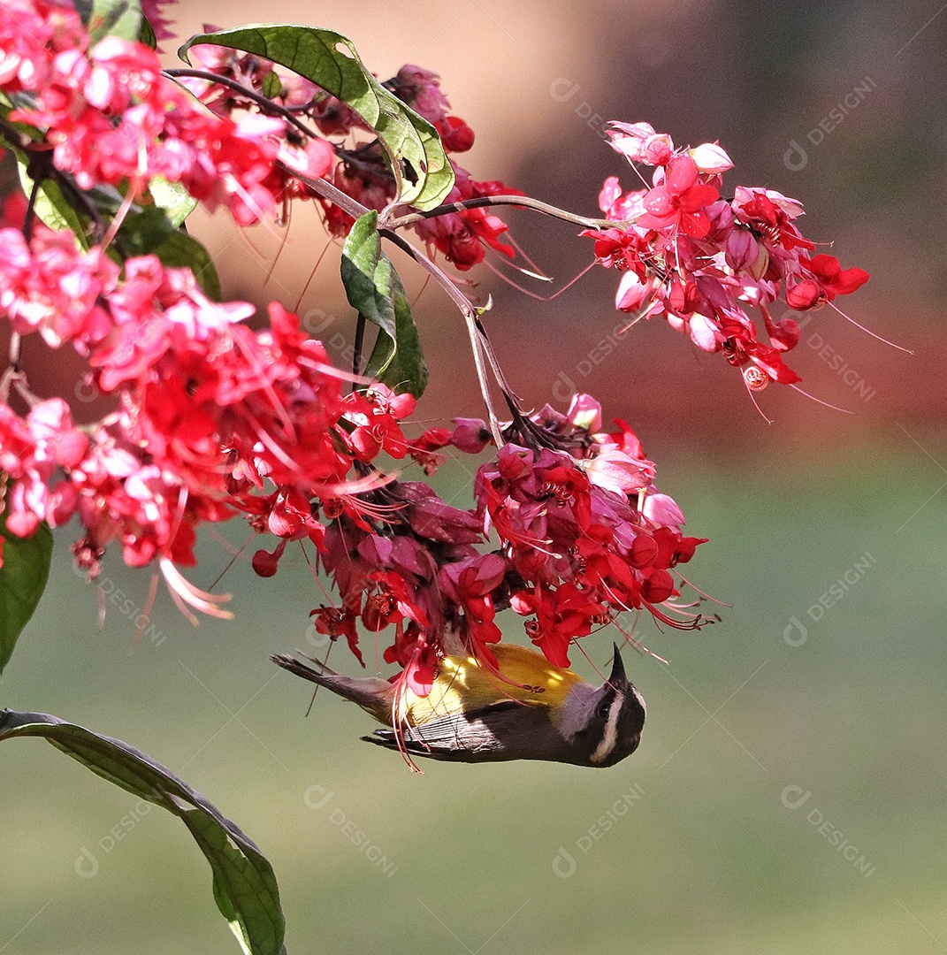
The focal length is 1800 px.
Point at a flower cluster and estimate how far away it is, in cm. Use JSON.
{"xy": [538, 560], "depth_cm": 43.0}
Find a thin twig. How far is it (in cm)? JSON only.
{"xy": [499, 202], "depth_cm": 44.9}
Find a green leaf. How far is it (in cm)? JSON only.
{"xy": [354, 91], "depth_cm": 44.1}
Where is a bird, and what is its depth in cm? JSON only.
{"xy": [496, 708], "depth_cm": 54.5}
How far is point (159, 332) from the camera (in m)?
0.333
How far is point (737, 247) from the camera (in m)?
0.439
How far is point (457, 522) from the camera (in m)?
0.438
